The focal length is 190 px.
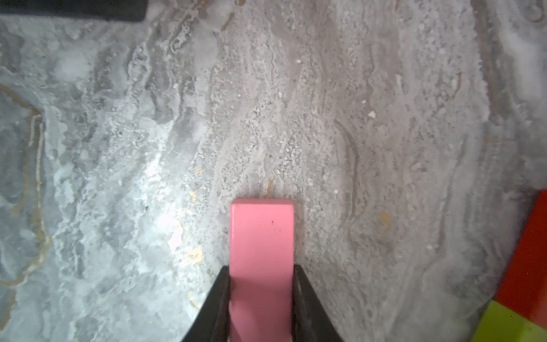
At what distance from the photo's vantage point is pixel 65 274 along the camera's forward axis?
0.311 feet

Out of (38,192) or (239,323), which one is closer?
(239,323)

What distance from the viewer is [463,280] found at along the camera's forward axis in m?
0.10

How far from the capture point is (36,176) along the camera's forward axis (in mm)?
94

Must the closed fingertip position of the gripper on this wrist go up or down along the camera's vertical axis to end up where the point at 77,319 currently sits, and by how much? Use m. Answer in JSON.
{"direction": "down", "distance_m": 0.019}

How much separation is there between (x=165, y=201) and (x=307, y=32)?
107 millimetres

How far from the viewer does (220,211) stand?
9.6 cm

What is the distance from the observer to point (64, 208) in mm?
95

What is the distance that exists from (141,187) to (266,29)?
9.7 cm

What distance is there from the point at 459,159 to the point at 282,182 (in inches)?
3.64

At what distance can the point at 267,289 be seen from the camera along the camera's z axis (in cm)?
7.9

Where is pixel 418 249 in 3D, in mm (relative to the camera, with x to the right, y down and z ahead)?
(80, 39, 98)

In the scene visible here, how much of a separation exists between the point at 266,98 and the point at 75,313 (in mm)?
138

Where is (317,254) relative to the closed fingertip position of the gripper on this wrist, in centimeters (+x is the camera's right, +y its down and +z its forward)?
(2.7, -1.0, 0.2)

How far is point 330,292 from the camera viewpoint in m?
0.10

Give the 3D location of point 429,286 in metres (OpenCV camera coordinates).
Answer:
(0.086, 0.056, 0.098)

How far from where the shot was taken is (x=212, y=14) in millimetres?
96

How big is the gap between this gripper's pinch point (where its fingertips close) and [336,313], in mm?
41

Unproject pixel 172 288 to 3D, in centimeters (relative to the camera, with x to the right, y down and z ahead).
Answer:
(-4.5, 5.6, 9.6)

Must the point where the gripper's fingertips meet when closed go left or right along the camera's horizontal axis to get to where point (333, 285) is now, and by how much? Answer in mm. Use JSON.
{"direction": "right", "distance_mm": 36}

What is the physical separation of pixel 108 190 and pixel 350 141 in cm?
12.4

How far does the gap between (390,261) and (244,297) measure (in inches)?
2.97

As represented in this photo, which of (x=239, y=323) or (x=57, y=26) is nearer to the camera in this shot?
(x=239, y=323)

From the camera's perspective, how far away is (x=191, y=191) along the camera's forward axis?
0.10 m
